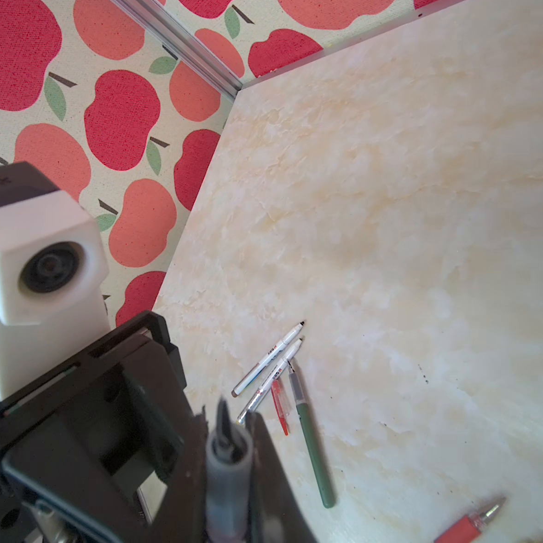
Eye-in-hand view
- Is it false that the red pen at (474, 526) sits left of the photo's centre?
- Yes.
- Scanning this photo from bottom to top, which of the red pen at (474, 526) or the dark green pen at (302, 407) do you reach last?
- The dark green pen.
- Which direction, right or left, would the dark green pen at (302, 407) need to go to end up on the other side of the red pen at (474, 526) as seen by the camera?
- Right.
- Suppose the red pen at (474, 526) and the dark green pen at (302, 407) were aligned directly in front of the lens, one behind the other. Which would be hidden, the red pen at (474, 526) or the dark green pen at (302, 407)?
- The dark green pen.
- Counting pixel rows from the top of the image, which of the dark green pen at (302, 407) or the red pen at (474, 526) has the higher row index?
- The red pen.
